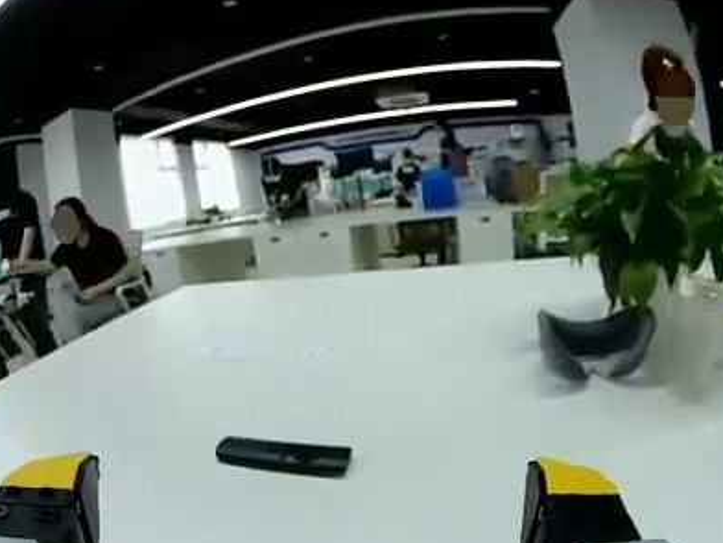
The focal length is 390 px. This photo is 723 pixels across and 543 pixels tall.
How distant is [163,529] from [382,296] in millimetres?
722

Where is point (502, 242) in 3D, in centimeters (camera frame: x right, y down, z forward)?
(99.8, -19.8, 261.6)

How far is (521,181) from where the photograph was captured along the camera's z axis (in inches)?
117.51

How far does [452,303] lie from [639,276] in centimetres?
44.2

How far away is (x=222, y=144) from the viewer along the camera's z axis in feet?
17.165

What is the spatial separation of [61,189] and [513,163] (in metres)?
4.434

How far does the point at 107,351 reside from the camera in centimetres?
72.1

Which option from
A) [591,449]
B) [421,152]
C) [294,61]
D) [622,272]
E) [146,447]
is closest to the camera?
[591,449]

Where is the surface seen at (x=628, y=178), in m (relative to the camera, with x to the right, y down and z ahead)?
(0.363, -0.122, 0.423)

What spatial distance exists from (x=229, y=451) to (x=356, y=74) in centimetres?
478.6

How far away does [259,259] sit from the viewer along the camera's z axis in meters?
2.954

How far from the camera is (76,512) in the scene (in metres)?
0.061

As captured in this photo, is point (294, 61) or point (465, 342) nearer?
point (465, 342)

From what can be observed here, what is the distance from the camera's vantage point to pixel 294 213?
3890mm

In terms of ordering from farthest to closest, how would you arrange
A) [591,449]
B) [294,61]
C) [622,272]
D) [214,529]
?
[294,61], [622,272], [591,449], [214,529]

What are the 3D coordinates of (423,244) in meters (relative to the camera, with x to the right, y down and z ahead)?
(0.629, -0.268, 3.911)

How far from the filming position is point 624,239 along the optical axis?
423 millimetres

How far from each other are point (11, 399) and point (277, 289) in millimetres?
779

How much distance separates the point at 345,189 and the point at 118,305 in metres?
3.876

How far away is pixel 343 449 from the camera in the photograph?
1.222ft

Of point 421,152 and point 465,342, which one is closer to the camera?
point 465,342

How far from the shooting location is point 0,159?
3.917 ft

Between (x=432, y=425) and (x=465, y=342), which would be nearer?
(x=432, y=425)
